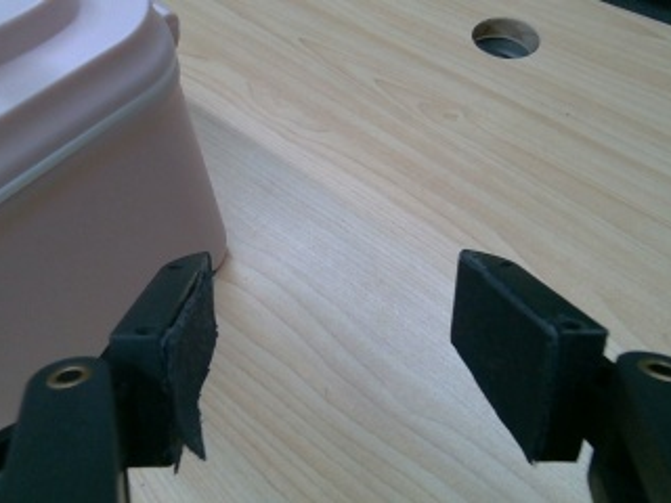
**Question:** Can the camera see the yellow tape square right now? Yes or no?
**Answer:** no

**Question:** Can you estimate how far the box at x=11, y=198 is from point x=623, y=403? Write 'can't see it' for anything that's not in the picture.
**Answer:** 15.4 cm

